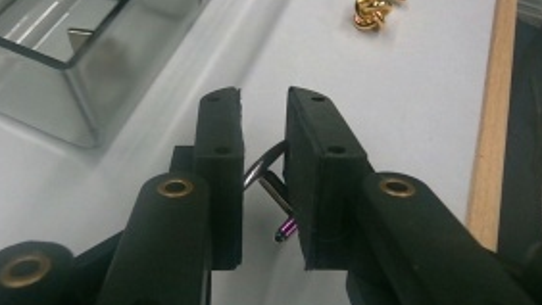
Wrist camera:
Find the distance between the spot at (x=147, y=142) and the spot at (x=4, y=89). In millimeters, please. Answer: 42
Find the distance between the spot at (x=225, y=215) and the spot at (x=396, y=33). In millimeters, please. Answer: 113
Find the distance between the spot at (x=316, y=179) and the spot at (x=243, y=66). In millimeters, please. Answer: 75
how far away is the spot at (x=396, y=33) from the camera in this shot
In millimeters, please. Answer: 160
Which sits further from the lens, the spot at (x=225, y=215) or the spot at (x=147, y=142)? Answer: spot at (x=147, y=142)
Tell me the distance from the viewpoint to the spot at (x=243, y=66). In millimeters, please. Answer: 144
